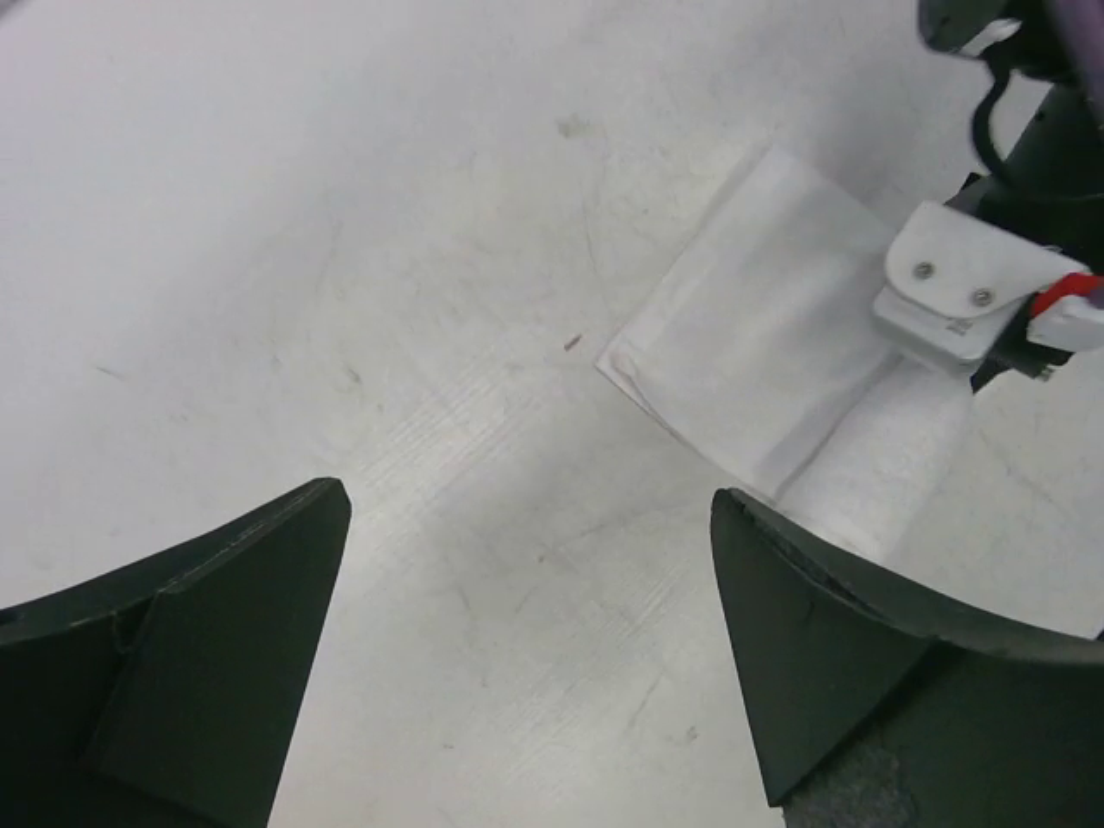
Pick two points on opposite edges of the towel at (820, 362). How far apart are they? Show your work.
Real size ≈ 18.4 cm
Endpoints: (682, 254), (948, 462)
Apparent size = sqrt((948 - 682)^2 + (462 - 254)^2) = 338 px
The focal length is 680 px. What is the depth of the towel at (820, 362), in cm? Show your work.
Depth = focal length * real size / apparent size = 680 * 18.4 / 338 = 37.0 cm
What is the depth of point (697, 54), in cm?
40.9
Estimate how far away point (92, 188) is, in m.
0.37
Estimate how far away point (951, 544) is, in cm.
40.2
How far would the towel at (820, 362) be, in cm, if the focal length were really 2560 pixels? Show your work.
Depth = focal length * real size / apparent size = 2560 * 18.4 / 338 = 139.4 cm
